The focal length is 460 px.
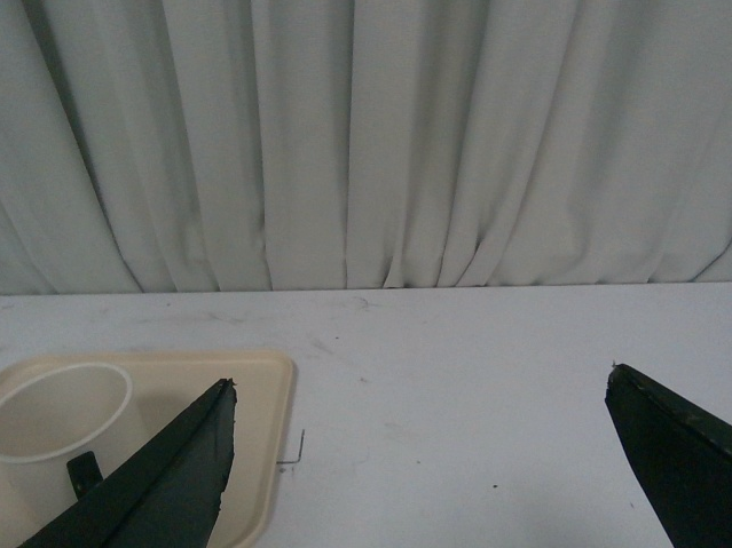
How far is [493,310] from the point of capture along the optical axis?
58.0 centimetres

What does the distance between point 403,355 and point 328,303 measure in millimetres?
138

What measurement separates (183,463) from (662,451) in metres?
0.085

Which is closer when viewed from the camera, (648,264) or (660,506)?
(660,506)

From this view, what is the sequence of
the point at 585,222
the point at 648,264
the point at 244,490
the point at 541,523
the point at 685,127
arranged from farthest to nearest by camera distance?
the point at 648,264 → the point at 585,222 → the point at 685,127 → the point at 244,490 → the point at 541,523

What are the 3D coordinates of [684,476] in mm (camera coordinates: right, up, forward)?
(55, -35, 78)

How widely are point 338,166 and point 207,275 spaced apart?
0.777ft

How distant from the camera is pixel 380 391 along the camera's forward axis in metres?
0.460

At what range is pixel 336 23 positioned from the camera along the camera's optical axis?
1.421 ft

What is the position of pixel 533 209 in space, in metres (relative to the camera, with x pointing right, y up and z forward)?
(0.202, 0.077, 0.551)

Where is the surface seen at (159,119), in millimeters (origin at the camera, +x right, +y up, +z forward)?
(-213, 159, 469)

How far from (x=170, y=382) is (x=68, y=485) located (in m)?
0.170

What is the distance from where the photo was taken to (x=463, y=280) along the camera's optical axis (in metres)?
0.620

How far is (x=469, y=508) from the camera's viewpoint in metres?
0.350

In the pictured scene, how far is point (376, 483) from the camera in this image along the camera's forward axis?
1.215 ft

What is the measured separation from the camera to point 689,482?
77mm

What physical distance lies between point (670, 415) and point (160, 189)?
0.529 meters

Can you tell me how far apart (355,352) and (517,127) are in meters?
0.298

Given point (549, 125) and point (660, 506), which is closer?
point (660, 506)

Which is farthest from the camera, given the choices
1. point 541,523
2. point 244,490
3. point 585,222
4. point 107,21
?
point 585,222

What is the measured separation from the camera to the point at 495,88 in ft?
1.479

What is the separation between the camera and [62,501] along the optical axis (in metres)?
0.308

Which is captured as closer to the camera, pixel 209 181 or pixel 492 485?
pixel 492 485
